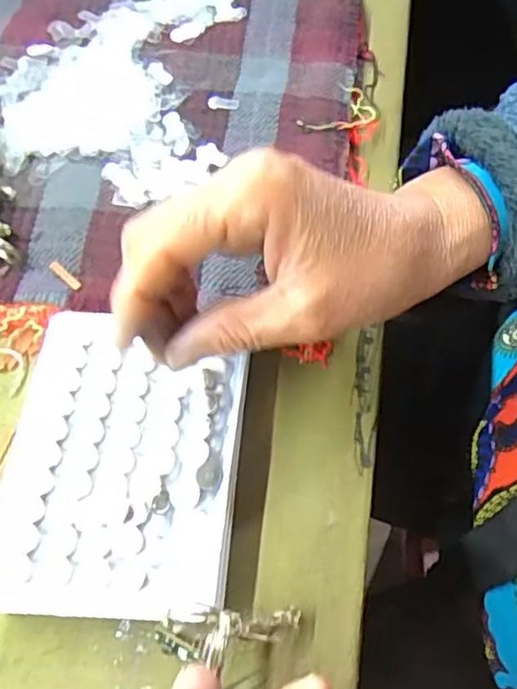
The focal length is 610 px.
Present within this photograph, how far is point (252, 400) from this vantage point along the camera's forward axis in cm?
28.9

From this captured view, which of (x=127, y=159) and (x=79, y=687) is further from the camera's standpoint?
(x=127, y=159)

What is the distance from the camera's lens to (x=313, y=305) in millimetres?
218

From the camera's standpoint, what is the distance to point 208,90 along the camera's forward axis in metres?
0.377

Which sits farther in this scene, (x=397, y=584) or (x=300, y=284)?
(x=397, y=584)

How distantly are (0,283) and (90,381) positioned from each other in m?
0.080

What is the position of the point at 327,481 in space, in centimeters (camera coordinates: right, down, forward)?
(3.2, 6.2, 27.2)

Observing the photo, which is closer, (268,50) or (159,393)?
(159,393)

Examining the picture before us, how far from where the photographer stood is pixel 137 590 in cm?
24.5

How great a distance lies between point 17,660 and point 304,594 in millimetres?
117

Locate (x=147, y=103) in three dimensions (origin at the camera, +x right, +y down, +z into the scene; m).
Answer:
(-0.062, -0.140, 0.371)

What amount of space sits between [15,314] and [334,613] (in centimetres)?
21.0

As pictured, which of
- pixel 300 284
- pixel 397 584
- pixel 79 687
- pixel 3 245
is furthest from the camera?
pixel 397 584

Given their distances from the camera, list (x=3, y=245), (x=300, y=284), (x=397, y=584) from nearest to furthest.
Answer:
(x=300, y=284) < (x=3, y=245) < (x=397, y=584)

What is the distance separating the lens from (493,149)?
0.792 feet

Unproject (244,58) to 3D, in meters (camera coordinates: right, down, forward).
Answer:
(-0.006, -0.176, 0.383)

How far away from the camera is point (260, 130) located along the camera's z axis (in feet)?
1.172

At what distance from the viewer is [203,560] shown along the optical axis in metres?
0.250

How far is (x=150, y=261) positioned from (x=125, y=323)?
2.4cm

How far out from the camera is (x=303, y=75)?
1.233ft

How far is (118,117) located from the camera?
0.365m

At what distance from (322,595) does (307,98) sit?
0.904ft

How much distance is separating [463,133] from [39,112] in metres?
0.245
